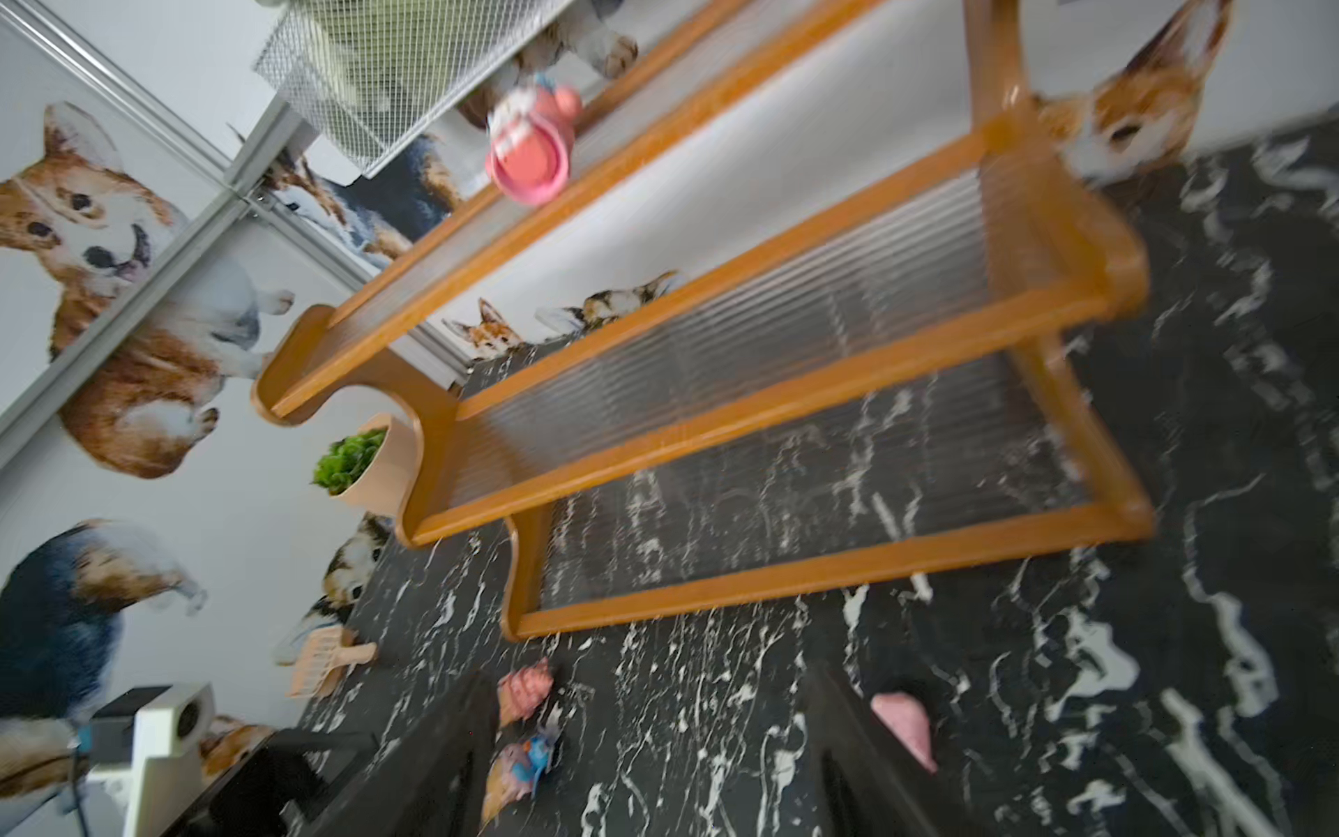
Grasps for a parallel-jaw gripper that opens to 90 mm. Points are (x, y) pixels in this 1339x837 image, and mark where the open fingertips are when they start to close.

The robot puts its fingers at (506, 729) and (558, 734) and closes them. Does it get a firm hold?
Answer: No

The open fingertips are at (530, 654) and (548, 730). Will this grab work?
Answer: Yes

